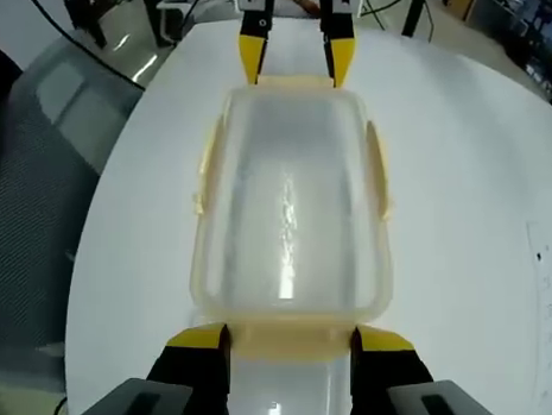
Judging by eye, the point at (264, 234) is 0.19 m from the camera.
In the comparison between the point at (436, 278) and the point at (387, 145), the closer to the camera is the point at (436, 278).
When the point at (265, 222) and the point at (157, 159) are compared by camera distance, the farther is the point at (157, 159).
